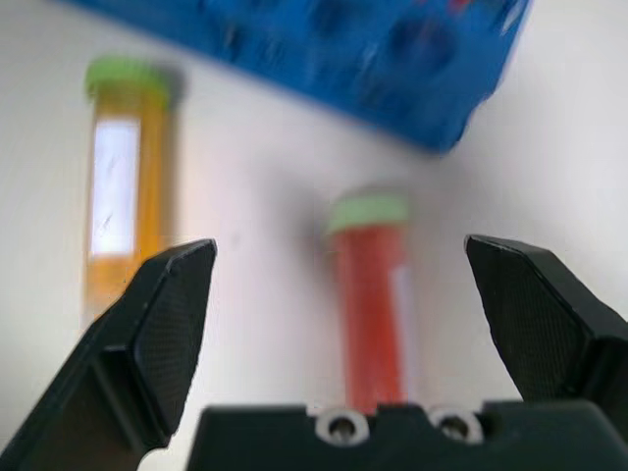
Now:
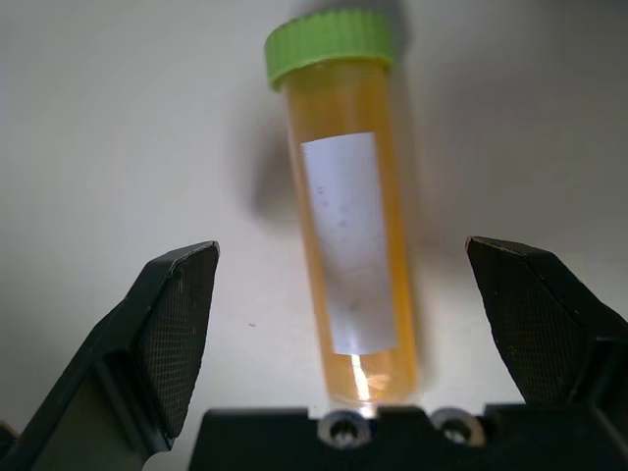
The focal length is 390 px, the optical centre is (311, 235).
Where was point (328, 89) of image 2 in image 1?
[107, 107]
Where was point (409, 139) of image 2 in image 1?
[172, 156]
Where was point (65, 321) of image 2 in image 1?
out of view
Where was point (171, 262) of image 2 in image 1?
on the gripper
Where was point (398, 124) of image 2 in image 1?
[166, 146]
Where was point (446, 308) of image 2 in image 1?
hidden
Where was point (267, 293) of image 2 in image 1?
[55, 256]
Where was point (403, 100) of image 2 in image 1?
[171, 133]
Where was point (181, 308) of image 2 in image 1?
on the gripper
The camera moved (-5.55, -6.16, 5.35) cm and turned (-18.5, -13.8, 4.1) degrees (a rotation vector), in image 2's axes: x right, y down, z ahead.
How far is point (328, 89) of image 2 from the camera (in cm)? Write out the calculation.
Match in image 1: (107, 107)
Lens distortion: small
With the camera's turn undone = (107, 107) rotated by (18.5, 13.8, -4.1) degrees = (180, -19)
Shift in x = 180 - 328 = -148 px
Pixels from centre = 180 - 311 = -131 px
Depth = (focal length · move right - pixels from centre · move ahead) / shift = (390 · (-5.55) - (-131) · 5.35) / (-148) = (-2164.5 - (-700.85)) / (-148) = -1463.65 / (-148) = 9.9 cm
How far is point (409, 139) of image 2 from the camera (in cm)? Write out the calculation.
Match in image 1: (172, 156)
Lens distortion: small
With the camera's turn undone = (172, 156) rotated by (18.5, 13.8, -4.1) degrees = (251, 28)
Shift in x = 251 - 409 = -158 px
Pixels from centre = 251 - 311 = -60 px
Depth = (focal length · move right - pixels from centre · move ahead) / shift = (390 · (-5.55) - (-60) · 5.35) / (-158) = (-2164.5 - (-321)) / (-158) = -1843.5 / (-158) = 11.7 cm
